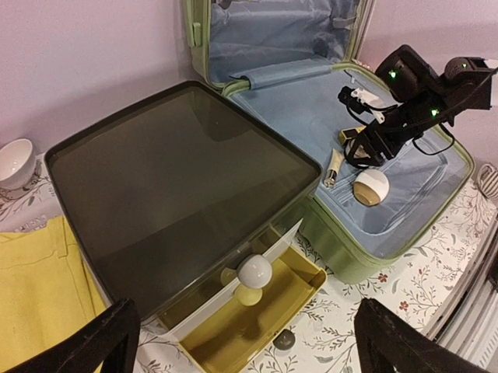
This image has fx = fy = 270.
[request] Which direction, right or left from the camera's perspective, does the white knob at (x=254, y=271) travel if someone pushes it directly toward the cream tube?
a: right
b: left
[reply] a: right
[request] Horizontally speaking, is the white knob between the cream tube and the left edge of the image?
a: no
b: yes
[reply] b: yes
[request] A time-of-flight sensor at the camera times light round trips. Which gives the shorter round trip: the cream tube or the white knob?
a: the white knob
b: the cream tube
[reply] a: the white knob
